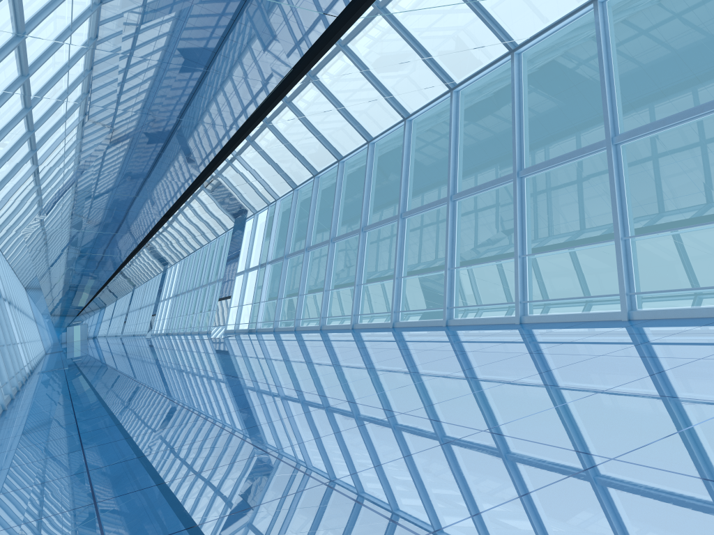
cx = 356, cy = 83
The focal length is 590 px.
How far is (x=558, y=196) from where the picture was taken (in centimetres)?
4786

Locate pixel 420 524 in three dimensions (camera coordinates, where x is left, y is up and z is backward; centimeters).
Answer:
(-25, -171, -229)

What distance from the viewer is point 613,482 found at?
2378mm

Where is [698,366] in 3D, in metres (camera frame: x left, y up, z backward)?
(-2.38, -1.98, -4.12)

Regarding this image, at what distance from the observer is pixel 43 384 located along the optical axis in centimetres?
1284

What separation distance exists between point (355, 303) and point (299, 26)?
970 cm

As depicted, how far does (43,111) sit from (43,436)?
4.54 m

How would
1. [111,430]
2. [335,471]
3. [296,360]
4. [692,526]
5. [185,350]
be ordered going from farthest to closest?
[185,350]
[296,360]
[111,430]
[335,471]
[692,526]

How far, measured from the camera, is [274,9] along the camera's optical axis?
602cm

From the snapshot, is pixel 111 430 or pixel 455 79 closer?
pixel 111 430

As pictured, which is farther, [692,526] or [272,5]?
[272,5]

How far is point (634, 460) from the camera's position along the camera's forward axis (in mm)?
2570

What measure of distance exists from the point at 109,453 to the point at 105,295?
54874 millimetres

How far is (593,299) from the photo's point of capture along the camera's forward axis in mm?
45505

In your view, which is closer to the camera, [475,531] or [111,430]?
[475,531]

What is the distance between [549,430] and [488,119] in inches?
1820

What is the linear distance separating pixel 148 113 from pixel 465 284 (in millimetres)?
34925

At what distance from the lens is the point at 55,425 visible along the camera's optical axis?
256 inches

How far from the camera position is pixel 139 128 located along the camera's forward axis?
9.50 m

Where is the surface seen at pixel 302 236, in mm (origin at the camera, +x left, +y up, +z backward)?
(3478, -9718, -37512)

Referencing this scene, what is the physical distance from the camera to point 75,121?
924 centimetres

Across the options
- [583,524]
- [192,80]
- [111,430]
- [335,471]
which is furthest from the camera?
[192,80]

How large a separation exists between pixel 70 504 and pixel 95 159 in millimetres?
8528
